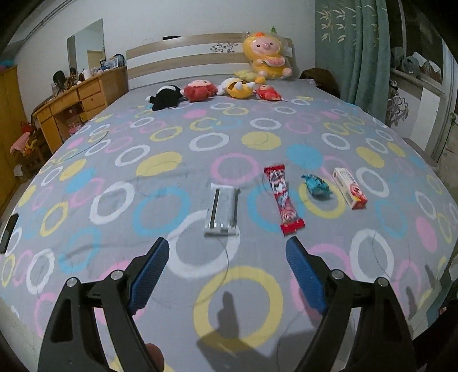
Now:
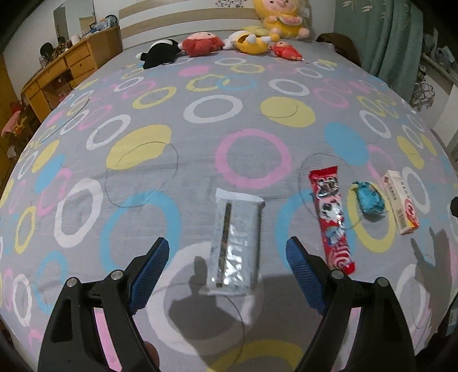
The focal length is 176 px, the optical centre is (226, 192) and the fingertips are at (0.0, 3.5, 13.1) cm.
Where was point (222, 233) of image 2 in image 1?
[213, 203]
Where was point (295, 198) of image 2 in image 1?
[260, 187]
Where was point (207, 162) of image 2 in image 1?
[205, 171]
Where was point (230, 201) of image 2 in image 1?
[218, 188]
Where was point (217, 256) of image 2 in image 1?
[211, 213]
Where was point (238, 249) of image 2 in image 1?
[222, 210]
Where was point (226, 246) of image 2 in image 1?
[215, 208]
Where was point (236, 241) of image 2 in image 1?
[221, 206]
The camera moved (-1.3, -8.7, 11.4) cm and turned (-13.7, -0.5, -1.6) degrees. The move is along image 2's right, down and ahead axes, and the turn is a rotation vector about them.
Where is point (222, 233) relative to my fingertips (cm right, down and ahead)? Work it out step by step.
Match in image 1: (213, 203)
Lens distortion: small
Without the rotation = (213, 203) rotated by (13.7, 0.5, 1.6) degrees = (215, 160)
Disparity in y = 160 - 233 = -73 px
Pixels from centre = 160 - 192 = -32 px
Depth = (focal length * move down - pixels from centre * move ahead) / disparity = (176 * (-8.7) - (-32) * 11.4) / (-73) = (-1531.2 - (-364.8)) / (-73) = -1166.4 / (-73) = 16.0 cm
Right of the camera = (x - centre x) * depth / focal length = (222 - 226) * 16.0 / 176 = -0.4 cm
Down from the camera = (y - centre y) * depth / focal length = (233 - 192) * 16.0 / 176 = 3.7 cm
From the fingertips = (right, down, depth) - fingertips = (-0.4, 3.7, 16.0) - (0.0, 3.5, 13.1) = (-0.4, 0.2, 2.9) cm
Between the fingers? no
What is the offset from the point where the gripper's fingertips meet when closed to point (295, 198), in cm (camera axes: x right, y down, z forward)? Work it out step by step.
Match in image 1: (260, 187)
Lens distortion: small
Without the rotation = (260, 187) rotated by (13.7, 0.5, 1.6) degrees = (264, 145)
Disparity in y = 145 - 198 = -53 px
Pixels from centre = 145 - 192 = -47 px
Depth = (focal length * move down - pixels from centre * move ahead) / disparity = (176 * (-8.7) - (-47) * 11.4) / (-53) = (-1531.2 - (-535.8)) / (-53) = -995.4 / (-53) = 18.8 cm
Right of the camera: about 7.7 cm
Down from the camera: about 0.6 cm
From the fingertips = (right, down, depth) - fingertips = (7.7, 0.6, 18.8) - (0.0, 3.5, 13.1) = (7.7, -2.9, 5.7) cm
Between the fingers? no
